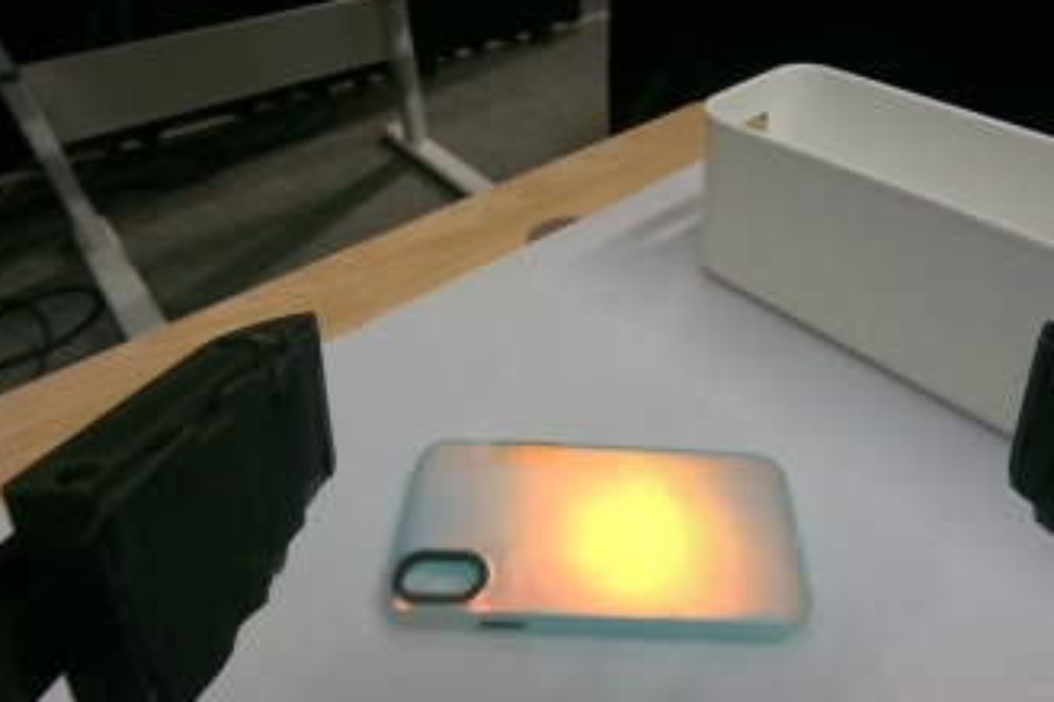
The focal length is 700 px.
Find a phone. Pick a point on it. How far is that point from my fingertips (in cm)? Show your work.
Where the fingertips would meet: pixel (664, 364), depth ≈ 11.4 cm
Phone: pixel (597, 540), depth ≈ 25.0 cm
Ahead = object depth - fingertip depth = 25.0 - 11.4 = 13.6 cm
Right of the fingertips ≈ -1.3 cm
Down from the fingertips ≈ 7.2 cm
Total distance = sqrt(ahead^2 + right^2 + down^2) = sqrt(13.6^2 + (-1.3)^2 + 7.2^2) = 15.4 cm
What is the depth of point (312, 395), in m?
0.085
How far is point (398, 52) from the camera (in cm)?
165.2
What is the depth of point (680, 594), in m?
0.237
